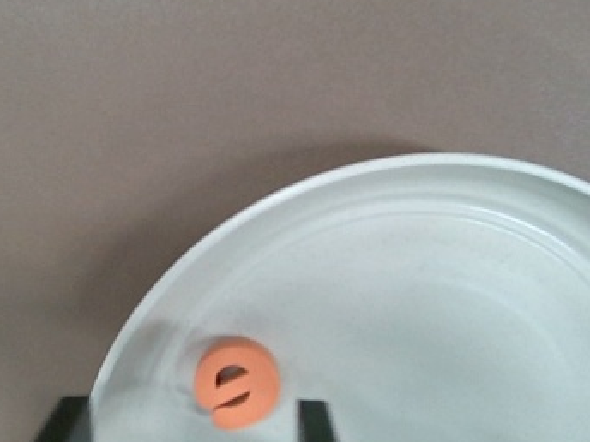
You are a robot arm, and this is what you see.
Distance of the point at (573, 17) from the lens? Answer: 7.8 in
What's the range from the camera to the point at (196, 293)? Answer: 7.3 in
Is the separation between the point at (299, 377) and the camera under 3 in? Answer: no
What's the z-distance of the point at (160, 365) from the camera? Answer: 7.5 in
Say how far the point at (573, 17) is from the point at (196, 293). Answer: 5.4 in
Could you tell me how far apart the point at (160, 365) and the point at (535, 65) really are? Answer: 5.6 in
